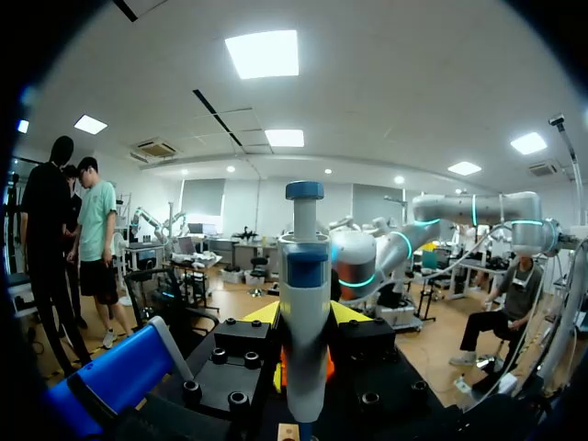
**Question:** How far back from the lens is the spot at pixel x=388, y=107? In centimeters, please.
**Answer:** The camera is 185.1 cm from the spot at pixel x=388, y=107.

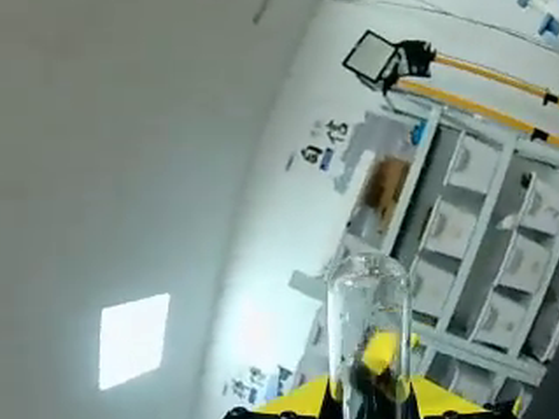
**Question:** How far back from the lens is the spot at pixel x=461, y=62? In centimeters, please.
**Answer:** The camera is 175.6 cm from the spot at pixel x=461, y=62.

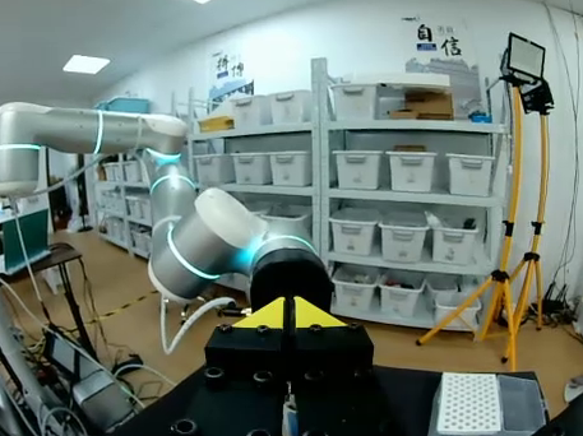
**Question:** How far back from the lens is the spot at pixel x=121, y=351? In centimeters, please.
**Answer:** The camera is 136.3 cm from the spot at pixel x=121, y=351.

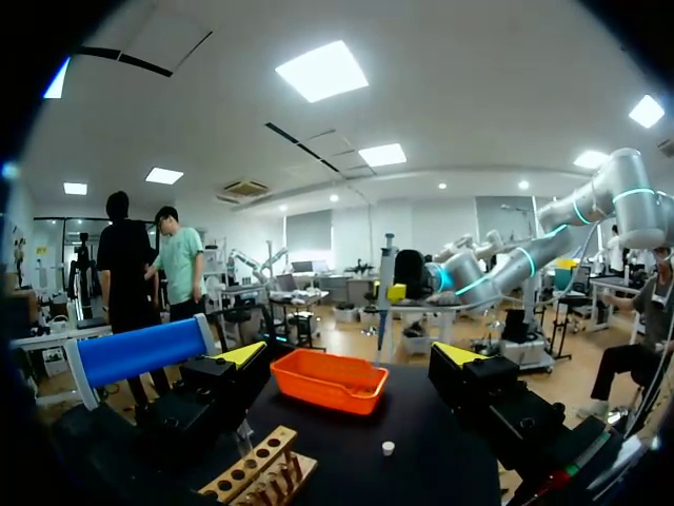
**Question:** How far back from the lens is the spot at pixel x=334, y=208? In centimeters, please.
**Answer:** The camera is 567.3 cm from the spot at pixel x=334, y=208.

